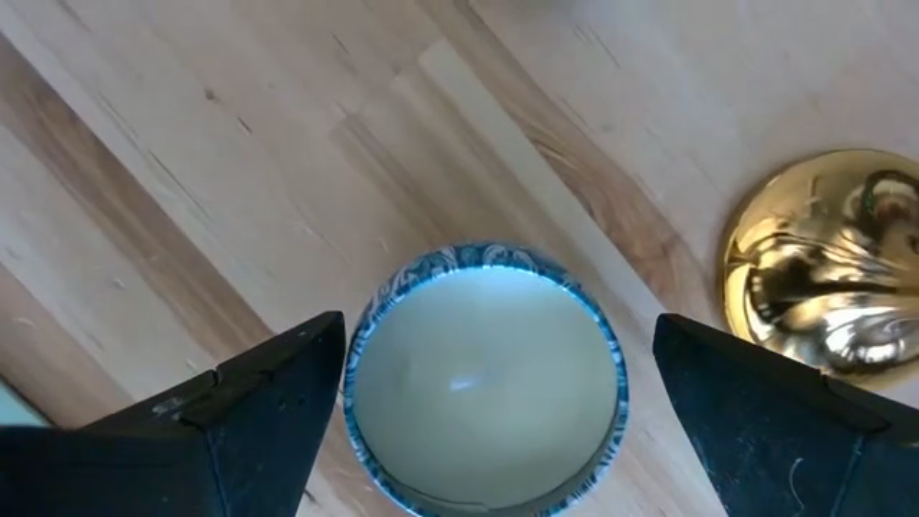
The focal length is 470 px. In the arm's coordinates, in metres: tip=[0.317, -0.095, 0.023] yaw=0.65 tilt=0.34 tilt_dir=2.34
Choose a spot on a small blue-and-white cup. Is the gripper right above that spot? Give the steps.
Small blue-and-white cup: at (487, 376)
Where the gripper would land: (505, 344)
Gap right in the image ≈ -0.004 m
Gap up in the image ≈ -0.006 m
Image right, in the arm's axes = (cos(yaw), sin(yaw)) = (cos(0.65), sin(0.65)) = (0.796, 0.605)
Image up, in the arm's axes = (-sin(yaw), cos(yaw)) = (-0.605, 0.796)
Move = gap right * image right + gap up * image up = -0.004 * (0.796, 0.605) + (-0.006) * (-0.605, 0.796) = (0.000, -0.007) m
New position = tip + move = (0.317, -0.095) + (0.000, -0.007) = (0.317, -0.102) m
Distance to move = sqrt(0.000^2 + (-0.007)^2) = 0.007 m
Lined up (within 0.02 m)? 0.007 < 0.02, so yes
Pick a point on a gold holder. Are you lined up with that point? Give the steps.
Gold holder: at (826, 266)
Where the gripper would land: (505, 344)
Gap right in the image ≈ 0.081 m
Gap up in the image ≈ 0.019 m
Image right, in the arm's axes = (cos(yaw), sin(yaw)) = (cos(0.65), sin(0.65)) = (0.796, 0.605)
Image up, in the arm's axes = (-sin(yaw), cos(yaw)) = (-0.605, 0.796)
Move = gap right * image right + gap up * image up = 0.081 * (0.796, 0.605) + 0.019 * (-0.605, 0.796) = (0.053, 0.064) m
New position = tip + move = (0.317, -0.095) + (0.053, 0.064) = (0.370, -0.031) m
Distance to move = sqrt(0.053^2 + 0.064^2) = 0.083 m
Lined up (within 0.02 m)? 0.083 >= 0.02, so no
